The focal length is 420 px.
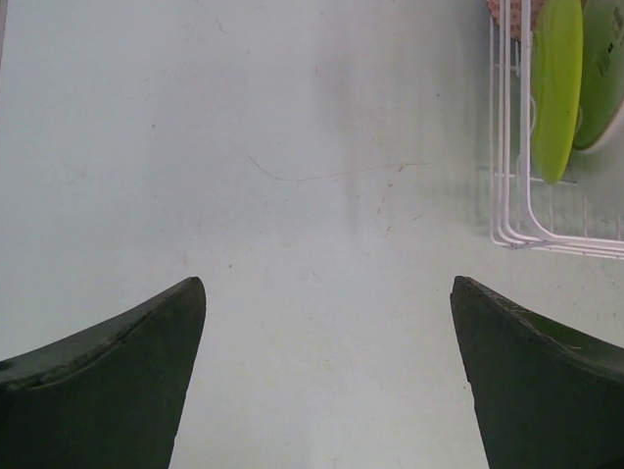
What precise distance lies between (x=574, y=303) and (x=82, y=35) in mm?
518

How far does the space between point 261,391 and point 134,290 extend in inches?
5.27

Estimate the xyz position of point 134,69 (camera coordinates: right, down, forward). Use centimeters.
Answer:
(-16.8, -15.7, 40.6)

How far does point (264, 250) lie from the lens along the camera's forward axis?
1.194 feet

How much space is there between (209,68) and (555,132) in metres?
0.308

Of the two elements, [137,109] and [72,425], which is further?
[137,109]

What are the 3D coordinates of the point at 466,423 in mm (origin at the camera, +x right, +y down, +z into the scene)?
(124, 151, 330)

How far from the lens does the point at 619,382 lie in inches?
2.37

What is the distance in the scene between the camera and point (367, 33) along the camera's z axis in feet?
1.368

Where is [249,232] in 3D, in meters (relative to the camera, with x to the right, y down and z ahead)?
(-0.054, -0.002, 0.368)

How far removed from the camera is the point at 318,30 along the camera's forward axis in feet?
1.370

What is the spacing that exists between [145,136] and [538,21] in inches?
13.20

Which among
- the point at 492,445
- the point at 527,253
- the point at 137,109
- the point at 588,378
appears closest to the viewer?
the point at 588,378

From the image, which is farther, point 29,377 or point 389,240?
point 389,240

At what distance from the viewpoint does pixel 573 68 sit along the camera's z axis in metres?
0.261

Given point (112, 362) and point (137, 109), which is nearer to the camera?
point (112, 362)

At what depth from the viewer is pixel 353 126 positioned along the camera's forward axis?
0.392 metres

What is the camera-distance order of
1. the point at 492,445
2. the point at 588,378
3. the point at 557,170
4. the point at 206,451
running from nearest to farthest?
the point at 588,378
the point at 492,445
the point at 557,170
the point at 206,451

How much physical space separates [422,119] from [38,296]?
1.210 feet

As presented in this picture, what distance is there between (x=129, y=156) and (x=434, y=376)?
325mm

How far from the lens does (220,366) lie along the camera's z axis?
341mm

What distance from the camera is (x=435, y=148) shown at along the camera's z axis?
0.387 metres

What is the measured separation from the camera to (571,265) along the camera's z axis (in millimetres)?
360
